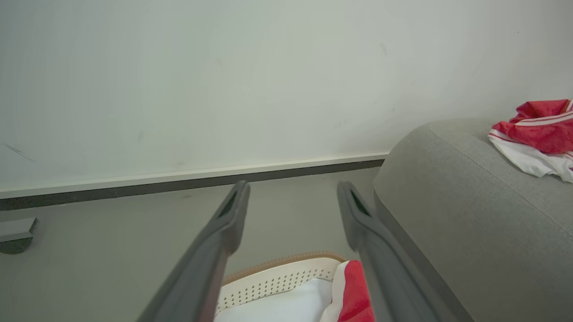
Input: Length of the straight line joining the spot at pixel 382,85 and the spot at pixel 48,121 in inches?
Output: Around 34.1 in
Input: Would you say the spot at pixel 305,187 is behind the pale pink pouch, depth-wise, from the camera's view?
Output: Can't see any pale pink pouch
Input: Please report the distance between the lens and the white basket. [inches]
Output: Around 16.5 in
